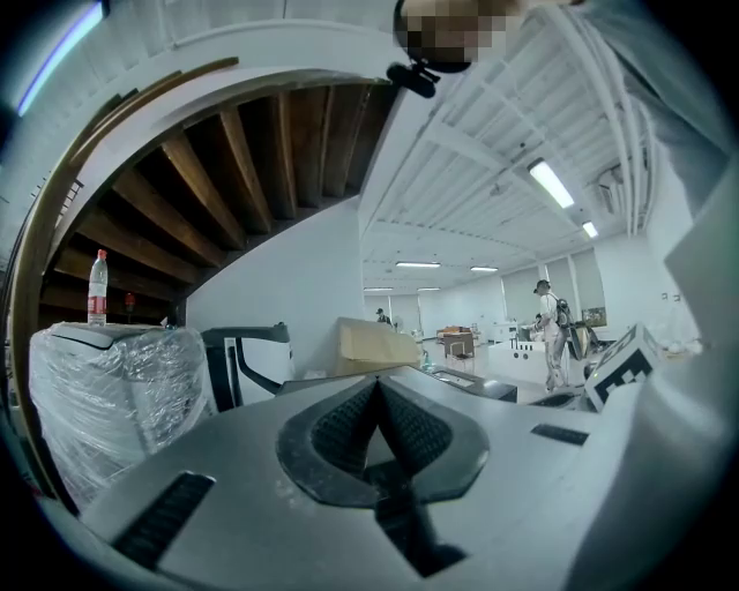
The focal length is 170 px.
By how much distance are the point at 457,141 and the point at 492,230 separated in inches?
97.23

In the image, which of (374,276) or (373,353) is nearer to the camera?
(373,353)

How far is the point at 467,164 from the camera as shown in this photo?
1.506 m

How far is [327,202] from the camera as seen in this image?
1652mm

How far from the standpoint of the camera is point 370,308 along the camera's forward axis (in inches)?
211.26

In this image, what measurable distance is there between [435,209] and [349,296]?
1.857 meters

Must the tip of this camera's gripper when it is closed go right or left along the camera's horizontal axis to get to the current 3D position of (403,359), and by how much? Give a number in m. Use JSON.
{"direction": "right", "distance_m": 0.180}

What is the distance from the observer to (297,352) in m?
1.460

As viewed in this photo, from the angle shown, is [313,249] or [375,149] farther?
[313,249]

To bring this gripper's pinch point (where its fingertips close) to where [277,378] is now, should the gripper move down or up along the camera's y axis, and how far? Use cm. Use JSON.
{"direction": "down", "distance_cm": 47.5}

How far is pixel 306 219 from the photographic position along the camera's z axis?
1.599 metres

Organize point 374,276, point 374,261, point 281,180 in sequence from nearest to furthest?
point 281,180 → point 374,261 → point 374,276

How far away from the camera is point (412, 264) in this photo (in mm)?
4284

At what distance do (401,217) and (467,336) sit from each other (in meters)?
3.158

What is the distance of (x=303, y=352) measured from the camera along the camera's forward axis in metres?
1.479

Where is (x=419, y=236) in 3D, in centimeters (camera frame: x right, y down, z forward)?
(85.0, -108.3, 311.4)

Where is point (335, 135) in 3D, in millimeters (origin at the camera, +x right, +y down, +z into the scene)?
(-277, -1132, 975)

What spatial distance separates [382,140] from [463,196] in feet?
4.986

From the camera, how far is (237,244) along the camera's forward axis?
1227 mm

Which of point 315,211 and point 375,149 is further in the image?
point 315,211

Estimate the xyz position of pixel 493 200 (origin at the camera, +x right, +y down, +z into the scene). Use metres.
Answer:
(1.729, -1.360, 2.059)

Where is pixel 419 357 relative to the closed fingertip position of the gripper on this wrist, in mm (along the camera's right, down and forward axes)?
(300, 377, 1011)

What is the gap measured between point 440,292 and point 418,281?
50.36 inches

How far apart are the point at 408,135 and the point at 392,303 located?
4905mm

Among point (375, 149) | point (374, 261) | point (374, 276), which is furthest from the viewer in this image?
point (374, 276)

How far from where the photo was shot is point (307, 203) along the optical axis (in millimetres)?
1536

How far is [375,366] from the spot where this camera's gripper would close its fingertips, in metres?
0.952
